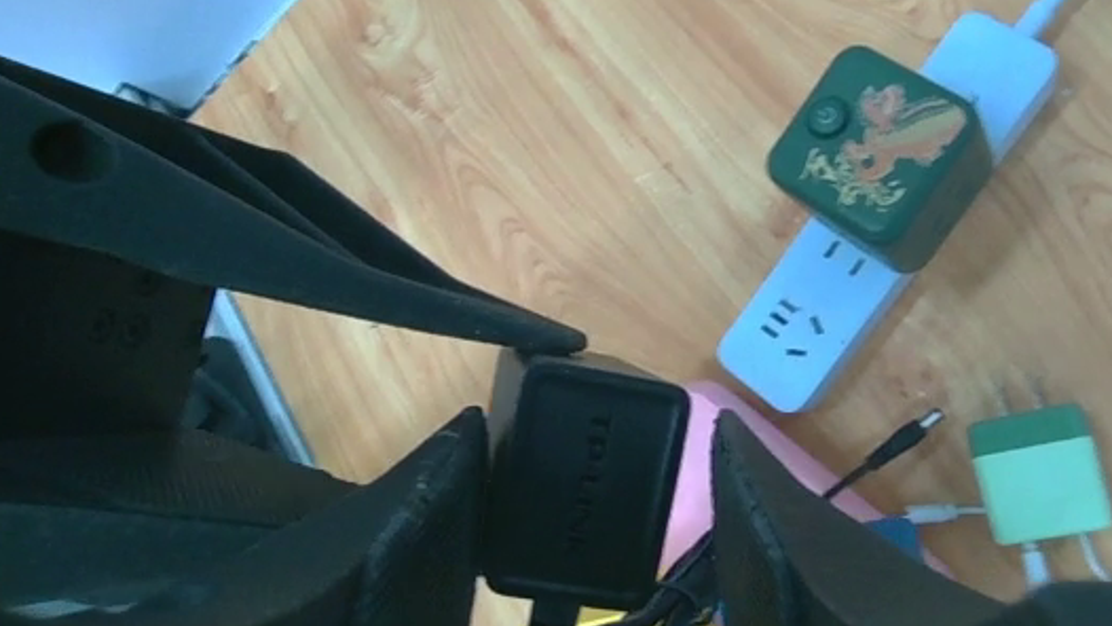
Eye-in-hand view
If the dark green cube adapter at pixel (x=878, y=157) should be pushed away from the black power adapter at pixel (x=586, y=417), do the fingers go on its right or left side in the camera image?
Left.

In a mirror-image copy of this picture, where would the dark green cube adapter at pixel (x=878, y=157) be relative to the black power adapter at pixel (x=586, y=417): right or left?
Left.

Using clock directions with 12 straight ahead, is the white power strip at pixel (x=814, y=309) nearer 3 o'clock or 9 o'clock for someone behind the camera facing the same way?
3 o'clock.

